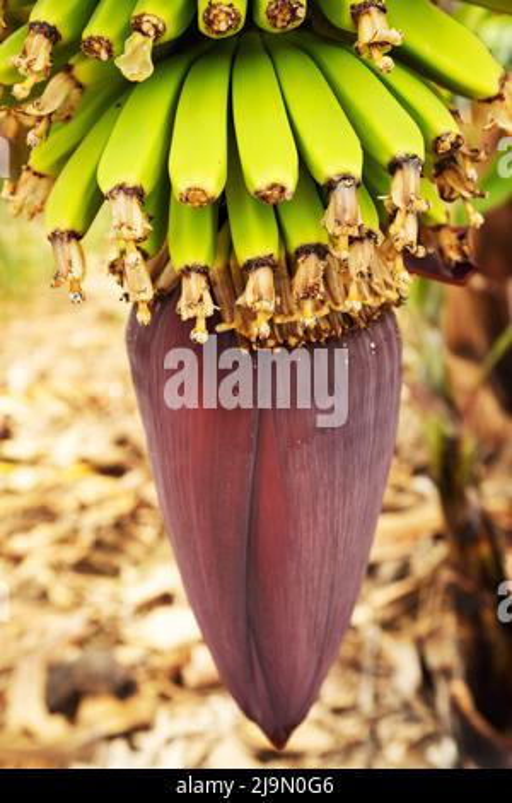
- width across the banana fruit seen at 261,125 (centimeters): 2.3
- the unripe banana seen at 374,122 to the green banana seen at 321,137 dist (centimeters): 2.6
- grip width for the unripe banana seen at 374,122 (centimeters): 2.2
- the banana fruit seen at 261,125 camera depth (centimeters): 74.6
